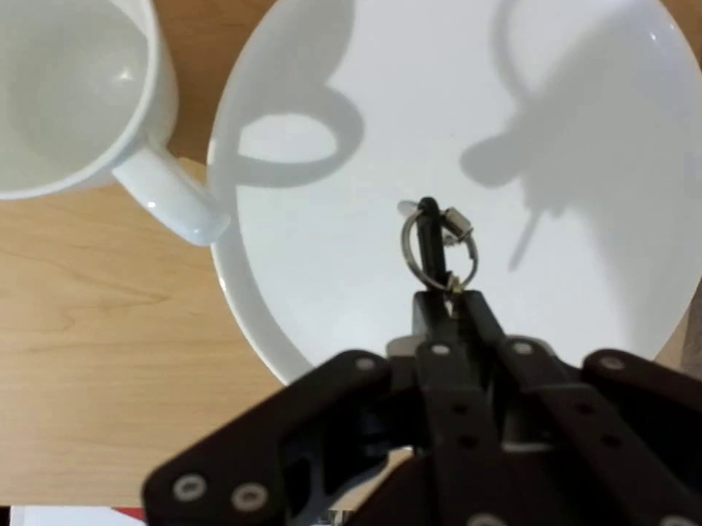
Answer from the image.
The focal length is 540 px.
Please give distance of the white plate at pixel (341, 292) from the surface at (529, 136).
=> About 128mm.
what is distance of the surface at (685, 233) to the camera
=> About 293mm.
What depth does the camera see the surface at (247, 294) at?
=> About 260mm.
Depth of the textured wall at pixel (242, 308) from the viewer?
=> Not in the image.
Does this frame include the white mug? Write 1 for yes and 0 for no.
=> 1
